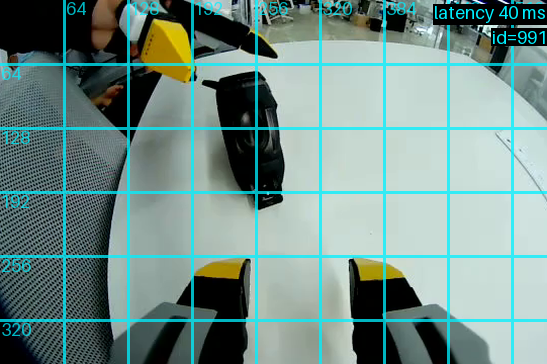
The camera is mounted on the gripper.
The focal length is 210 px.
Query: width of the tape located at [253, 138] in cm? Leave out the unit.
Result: 4.8
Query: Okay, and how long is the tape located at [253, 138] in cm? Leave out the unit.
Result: 11.4
